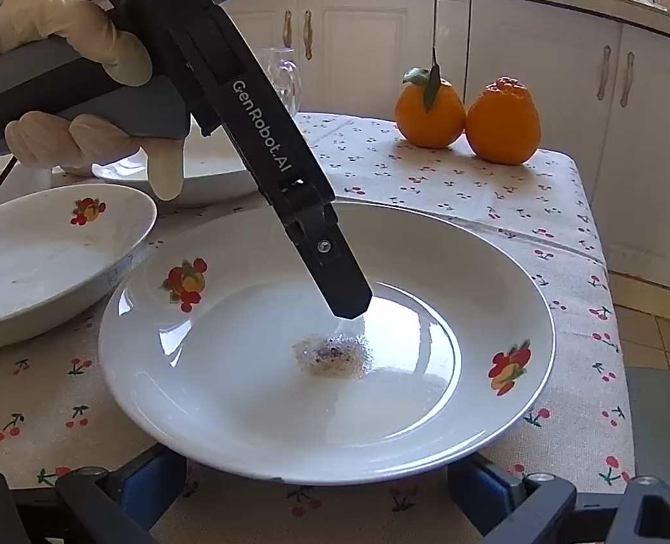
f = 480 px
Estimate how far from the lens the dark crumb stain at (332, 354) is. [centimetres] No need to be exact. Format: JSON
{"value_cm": 18}

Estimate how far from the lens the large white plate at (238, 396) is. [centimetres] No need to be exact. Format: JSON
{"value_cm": 16}

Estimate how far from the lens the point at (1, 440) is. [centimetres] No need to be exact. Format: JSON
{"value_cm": 15}

